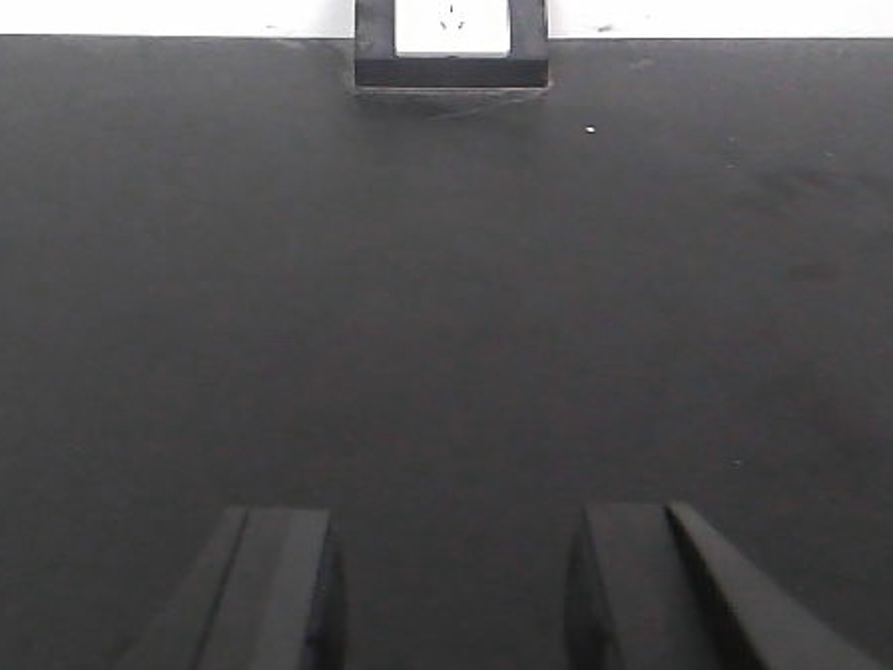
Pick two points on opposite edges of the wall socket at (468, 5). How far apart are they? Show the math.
Real size ≈ 8.4 cm
Edge pixels: (395, 5), (509, 5)
Size in pixels = 509 − 395 = 114 px
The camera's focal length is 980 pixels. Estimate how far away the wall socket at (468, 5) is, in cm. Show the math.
Distance from the camera = focal length × real size / size in pixels = 980 × 8.4 / 114 = 72.2 cm
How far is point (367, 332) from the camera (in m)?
0.519
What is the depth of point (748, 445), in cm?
45.9
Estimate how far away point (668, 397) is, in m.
0.483
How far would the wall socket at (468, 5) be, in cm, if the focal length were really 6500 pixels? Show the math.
Distance from the camera = focal length × real size / size in pixels = 6500 × 8.4 / 114 = 478.9 cm
